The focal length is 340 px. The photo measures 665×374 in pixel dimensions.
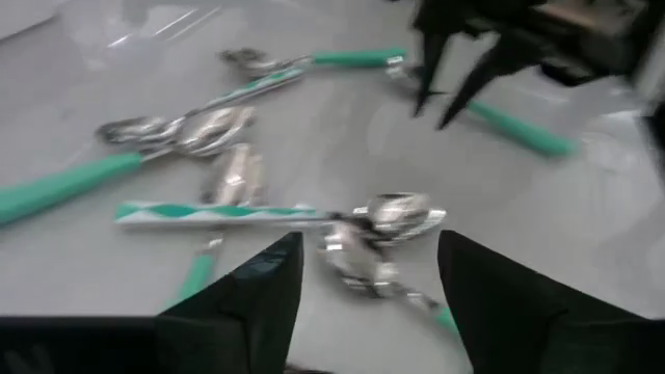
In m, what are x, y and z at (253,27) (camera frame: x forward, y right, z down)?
(0.366, -0.090, -0.178)

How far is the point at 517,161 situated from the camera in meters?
0.310

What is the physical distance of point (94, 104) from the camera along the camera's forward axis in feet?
0.844

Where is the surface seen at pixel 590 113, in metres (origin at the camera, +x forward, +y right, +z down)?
(0.388, 0.298, -0.089)

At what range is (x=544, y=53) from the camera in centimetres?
21.8

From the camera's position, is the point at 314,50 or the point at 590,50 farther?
the point at 314,50

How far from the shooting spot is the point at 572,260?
9.93 inches

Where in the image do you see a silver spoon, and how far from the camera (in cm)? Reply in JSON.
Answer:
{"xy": [379, 222], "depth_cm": 21.8}

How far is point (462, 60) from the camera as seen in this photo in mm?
403

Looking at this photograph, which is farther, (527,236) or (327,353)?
(527,236)

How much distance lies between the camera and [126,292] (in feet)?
0.595

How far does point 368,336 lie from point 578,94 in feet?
1.350

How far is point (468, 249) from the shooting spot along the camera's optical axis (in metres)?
0.087

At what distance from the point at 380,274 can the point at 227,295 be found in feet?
0.489

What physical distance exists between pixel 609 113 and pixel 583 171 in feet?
0.456

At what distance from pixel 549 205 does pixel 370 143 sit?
16.0cm

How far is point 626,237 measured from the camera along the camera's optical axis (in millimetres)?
277

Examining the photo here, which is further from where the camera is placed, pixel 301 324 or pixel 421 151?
pixel 421 151
